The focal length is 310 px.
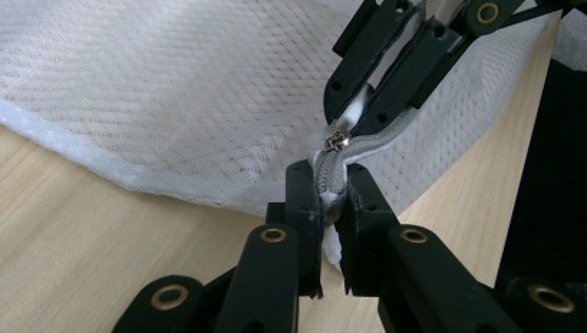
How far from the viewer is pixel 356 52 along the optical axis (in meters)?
0.101

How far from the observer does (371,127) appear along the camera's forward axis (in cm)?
8.9

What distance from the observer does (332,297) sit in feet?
0.481

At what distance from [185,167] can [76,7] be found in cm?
11.1

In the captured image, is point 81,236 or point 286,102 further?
point 286,102

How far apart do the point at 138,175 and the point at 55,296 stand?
58mm

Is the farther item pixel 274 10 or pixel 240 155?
pixel 274 10

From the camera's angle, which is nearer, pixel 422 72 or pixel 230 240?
pixel 422 72

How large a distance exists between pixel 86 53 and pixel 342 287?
177 mm

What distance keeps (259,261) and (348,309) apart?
102 millimetres

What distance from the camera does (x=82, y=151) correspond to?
0.481 feet

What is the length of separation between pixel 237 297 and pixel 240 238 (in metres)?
0.095

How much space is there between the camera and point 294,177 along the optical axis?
9.1 centimetres

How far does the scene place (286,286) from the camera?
0.186 ft

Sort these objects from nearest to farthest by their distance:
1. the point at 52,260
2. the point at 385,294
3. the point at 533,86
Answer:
1. the point at 385,294
2. the point at 52,260
3. the point at 533,86

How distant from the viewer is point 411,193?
169 mm

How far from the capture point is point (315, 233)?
0.077m

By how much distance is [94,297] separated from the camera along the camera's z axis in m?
0.129

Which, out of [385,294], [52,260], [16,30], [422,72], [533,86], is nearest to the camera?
[385,294]

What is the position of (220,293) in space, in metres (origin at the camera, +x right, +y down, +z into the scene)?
(-0.015, 0.027, 0.066)

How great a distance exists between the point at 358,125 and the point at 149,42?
0.141 m

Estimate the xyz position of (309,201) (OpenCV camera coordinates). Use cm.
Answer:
(0.4, 0.9, 8.0)

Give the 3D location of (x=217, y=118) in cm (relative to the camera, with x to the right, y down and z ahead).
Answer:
(-4.0, -2.5, 16.5)
